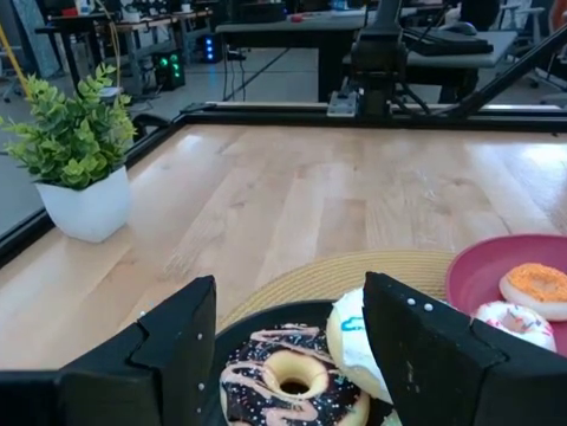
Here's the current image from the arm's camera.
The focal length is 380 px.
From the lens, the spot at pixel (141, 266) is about 368 millimeters away.
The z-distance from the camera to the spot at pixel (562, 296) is 290 millimeters.
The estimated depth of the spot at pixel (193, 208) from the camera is 467 millimeters.
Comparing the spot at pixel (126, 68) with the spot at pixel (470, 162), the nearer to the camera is the spot at pixel (470, 162).
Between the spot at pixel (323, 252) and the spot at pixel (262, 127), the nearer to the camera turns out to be the spot at pixel (323, 252).
